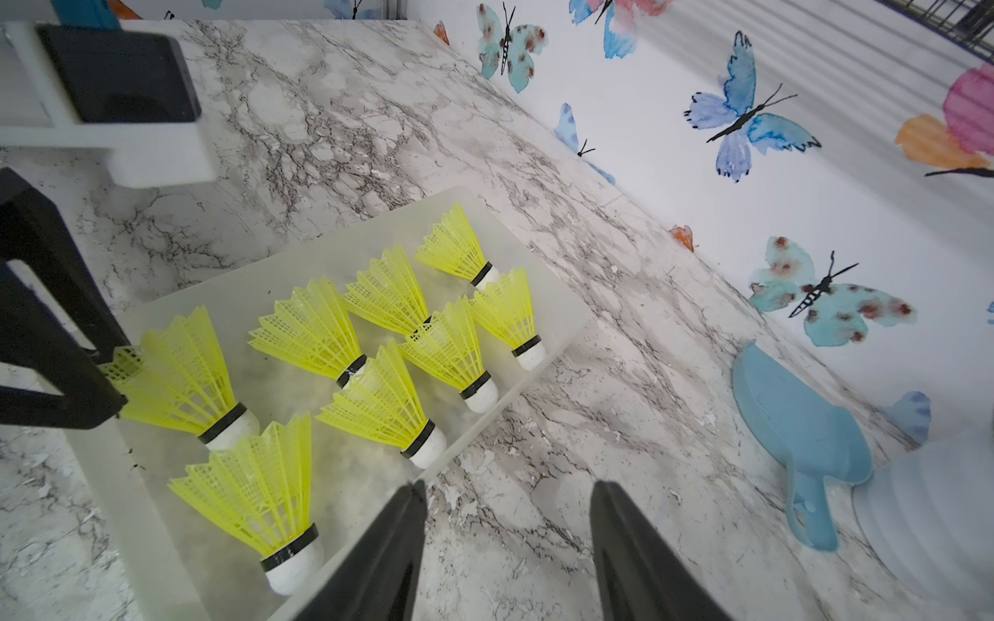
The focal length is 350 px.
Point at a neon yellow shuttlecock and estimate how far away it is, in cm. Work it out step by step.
Pixel: (440, 348)
Endpoints: (429, 321), (497, 391)
Span in pixels = √((497 - 429)² + (391 - 321)²) = 98 px
Physical span ≈ 6.9 cm
Distance from the camera = focal length × physical span / span in pixels = 350 × 6.9 / 98 = 24.6 cm
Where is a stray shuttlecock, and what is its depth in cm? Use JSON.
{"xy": [171, 373], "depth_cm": 16.5}
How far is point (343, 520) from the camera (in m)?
0.21
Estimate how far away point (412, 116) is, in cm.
46.5
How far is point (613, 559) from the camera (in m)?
0.08
